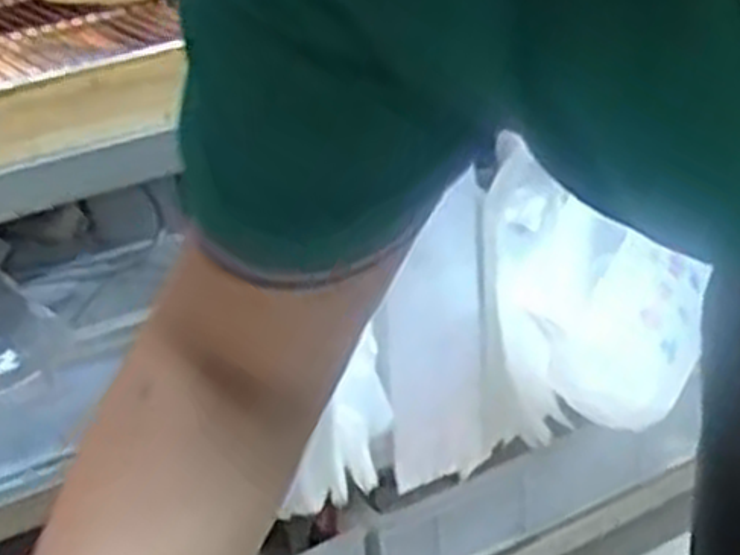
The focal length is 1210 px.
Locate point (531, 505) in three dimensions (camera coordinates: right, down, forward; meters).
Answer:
(0.188, 0.267, 1.422)

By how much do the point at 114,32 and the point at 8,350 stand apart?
0.935ft

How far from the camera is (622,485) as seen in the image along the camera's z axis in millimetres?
1480

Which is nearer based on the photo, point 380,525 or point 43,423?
point 43,423

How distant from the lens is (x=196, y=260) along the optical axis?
42.0 centimetres

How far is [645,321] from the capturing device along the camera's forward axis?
1164 mm

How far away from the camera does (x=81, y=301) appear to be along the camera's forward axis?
1.118 meters

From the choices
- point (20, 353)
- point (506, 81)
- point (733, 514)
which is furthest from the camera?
point (20, 353)

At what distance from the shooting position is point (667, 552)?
5.033 feet

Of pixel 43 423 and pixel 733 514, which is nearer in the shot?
pixel 733 514

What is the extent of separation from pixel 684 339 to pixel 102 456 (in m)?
0.880

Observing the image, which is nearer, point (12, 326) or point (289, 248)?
point (289, 248)

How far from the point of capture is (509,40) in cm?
27.8

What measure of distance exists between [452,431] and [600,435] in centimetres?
30.1

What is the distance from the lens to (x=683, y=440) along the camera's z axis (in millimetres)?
1499

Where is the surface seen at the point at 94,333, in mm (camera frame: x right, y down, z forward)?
(-260, 53, 1127)

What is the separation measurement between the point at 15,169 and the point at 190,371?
585mm

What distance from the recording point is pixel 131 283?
1165 millimetres

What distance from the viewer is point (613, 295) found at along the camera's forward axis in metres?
1.154

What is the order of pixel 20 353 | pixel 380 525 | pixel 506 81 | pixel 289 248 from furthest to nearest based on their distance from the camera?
pixel 380 525 > pixel 20 353 > pixel 289 248 > pixel 506 81

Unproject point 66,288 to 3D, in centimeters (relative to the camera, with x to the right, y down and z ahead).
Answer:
(-28.3, 1.0, 111.0)

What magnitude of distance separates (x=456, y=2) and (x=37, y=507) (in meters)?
1.039

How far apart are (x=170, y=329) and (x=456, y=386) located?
2.634 ft
